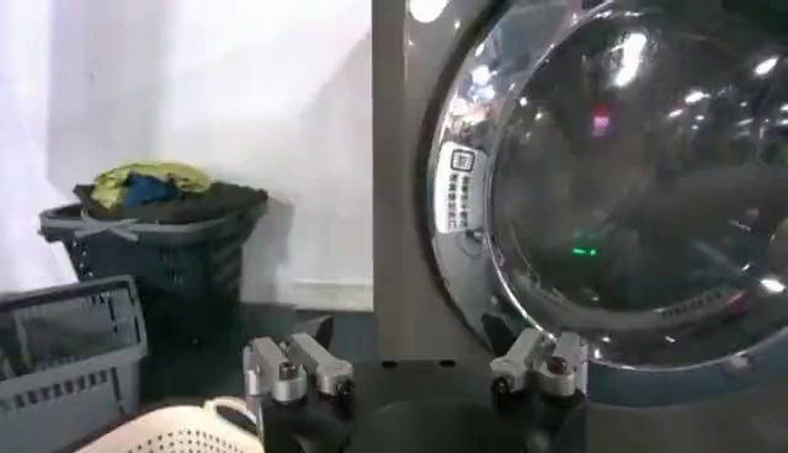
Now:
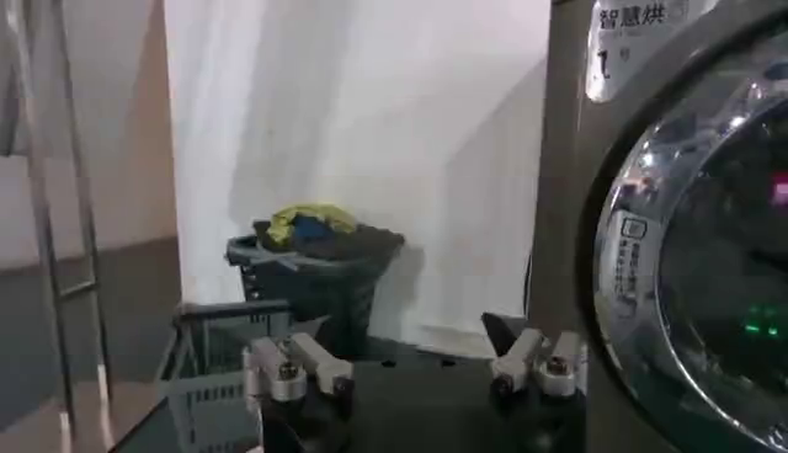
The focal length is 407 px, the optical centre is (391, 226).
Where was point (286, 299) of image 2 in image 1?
[129, 274]
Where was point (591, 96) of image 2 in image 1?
[416, 15]
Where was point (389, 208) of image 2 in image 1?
[249, 162]
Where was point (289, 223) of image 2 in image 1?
[120, 185]
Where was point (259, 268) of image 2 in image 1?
[89, 242]
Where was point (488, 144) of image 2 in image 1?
[349, 87]
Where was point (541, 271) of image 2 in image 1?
[382, 214]
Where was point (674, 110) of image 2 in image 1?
[494, 28]
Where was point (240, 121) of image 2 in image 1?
[43, 60]
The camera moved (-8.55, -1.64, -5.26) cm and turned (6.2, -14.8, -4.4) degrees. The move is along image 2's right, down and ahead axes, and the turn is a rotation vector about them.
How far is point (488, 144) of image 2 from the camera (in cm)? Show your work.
Same point in image 1: (349, 87)
Lens distortion: small
Corrected for the turn = (349, 87) rotated by (-6.2, 14.8, 4.4) degrees = (463, 135)
Disparity in x = 463 - 488 = -25 px
Pixels from centre = 463 - 391 = 72 px
Depth = (focal length × move right - pixels from centre × move ahead) / disparity = (407 × (-8.55) - 72 × (-5.26)) / (-25) = (-3479.85 - (-378.72)) / (-25) = -3101.13 / (-25) = 124.0 cm
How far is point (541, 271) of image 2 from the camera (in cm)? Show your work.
Same point in image 1: (382, 214)
Lens distortion: small
Corrected for the turn = (382, 214) rotated by (-6.2, 14.8, 4.4) degrees = (488, 262)
Disparity in x = 488 - 541 = -53 px
Pixels from centre = 488 - 391 = 97 px
Depth = (focal length × move right - pixels from centre × move ahead) / disparity = (407 × (-8.55) - 97 × (-5.26)) / (-53) = (-3479.85 - (-510.22)) / (-53) = -2969.63 / (-53) = 56.0 cm
